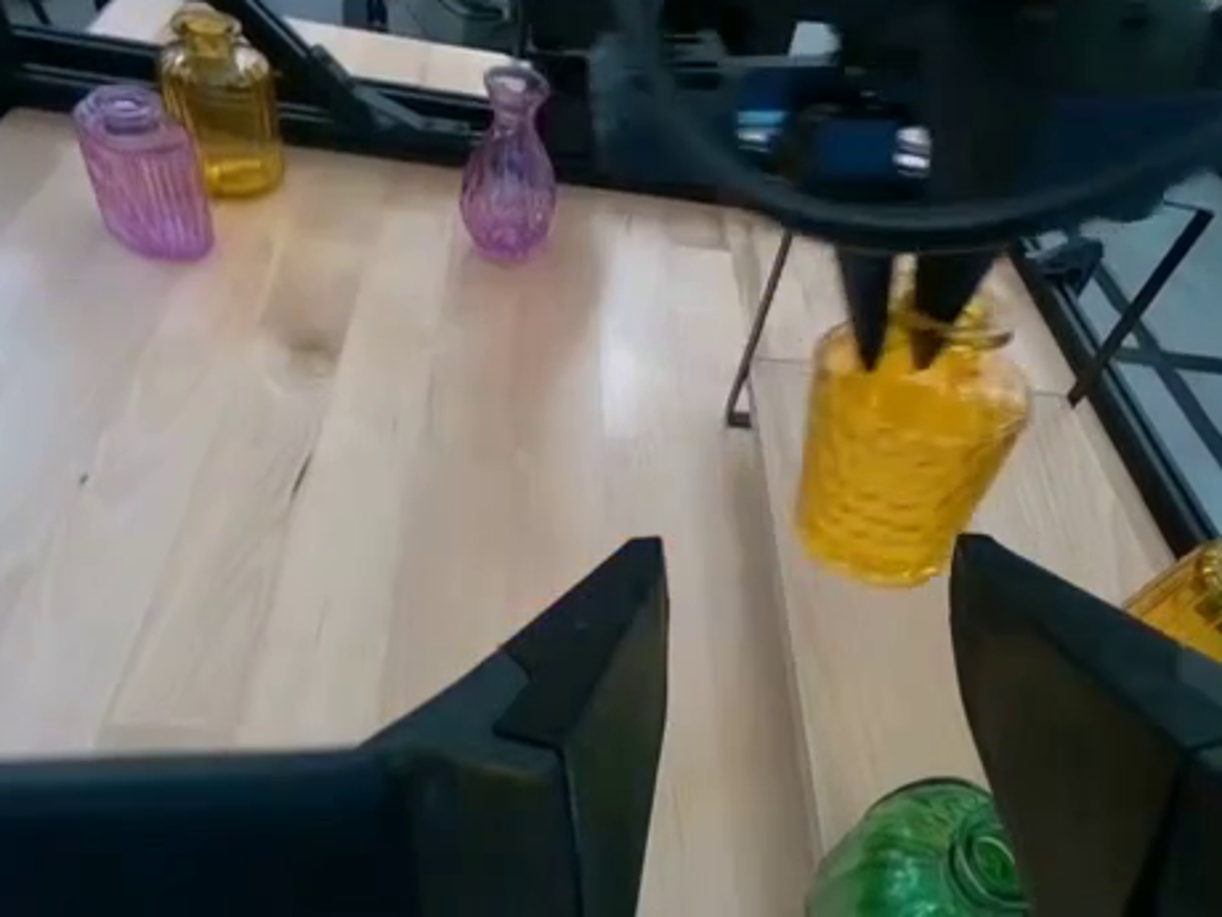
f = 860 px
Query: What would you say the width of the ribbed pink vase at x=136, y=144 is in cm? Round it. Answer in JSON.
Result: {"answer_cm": 6}
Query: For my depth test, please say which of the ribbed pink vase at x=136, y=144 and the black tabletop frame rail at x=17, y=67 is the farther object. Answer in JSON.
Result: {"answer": "black tabletop frame rail"}
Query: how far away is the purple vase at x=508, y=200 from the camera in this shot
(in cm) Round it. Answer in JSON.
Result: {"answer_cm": 53}
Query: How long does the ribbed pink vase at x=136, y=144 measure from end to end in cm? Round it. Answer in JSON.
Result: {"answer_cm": 9}
